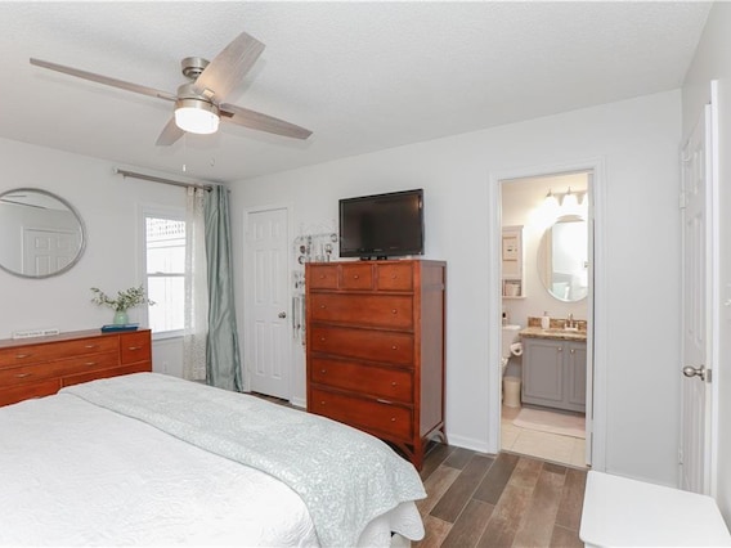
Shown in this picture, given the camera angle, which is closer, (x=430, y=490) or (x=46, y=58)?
(x=46, y=58)

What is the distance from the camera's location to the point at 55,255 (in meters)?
3.38

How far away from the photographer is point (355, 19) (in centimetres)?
173

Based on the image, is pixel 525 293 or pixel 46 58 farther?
pixel 525 293

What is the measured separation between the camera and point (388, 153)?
359cm

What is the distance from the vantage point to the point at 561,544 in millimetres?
2074

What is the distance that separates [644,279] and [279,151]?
2.98 meters

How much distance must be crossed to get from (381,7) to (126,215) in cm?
338

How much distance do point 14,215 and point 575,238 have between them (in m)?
5.23

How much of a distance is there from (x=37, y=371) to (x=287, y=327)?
7.09 ft

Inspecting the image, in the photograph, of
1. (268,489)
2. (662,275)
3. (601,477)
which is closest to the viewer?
(268,489)

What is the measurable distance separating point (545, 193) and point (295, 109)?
298 cm

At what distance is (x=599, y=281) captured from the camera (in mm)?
2758

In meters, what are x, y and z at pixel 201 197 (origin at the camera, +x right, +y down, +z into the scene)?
(-1.90, -0.88, 4.45)

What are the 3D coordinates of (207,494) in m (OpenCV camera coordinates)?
(-0.49, 0.68, 1.19)

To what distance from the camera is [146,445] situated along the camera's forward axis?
1.51m

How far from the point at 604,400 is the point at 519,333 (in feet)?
5.01

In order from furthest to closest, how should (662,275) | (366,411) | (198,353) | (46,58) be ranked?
1. (198,353)
2. (366,411)
3. (662,275)
4. (46,58)

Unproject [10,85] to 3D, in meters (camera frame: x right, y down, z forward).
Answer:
(-2.09, -1.11, 2.23)

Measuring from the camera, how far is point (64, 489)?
1.20 meters

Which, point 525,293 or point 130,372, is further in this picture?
point 525,293

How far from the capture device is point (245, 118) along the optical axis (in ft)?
6.58

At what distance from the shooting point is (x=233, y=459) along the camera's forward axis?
1410 millimetres
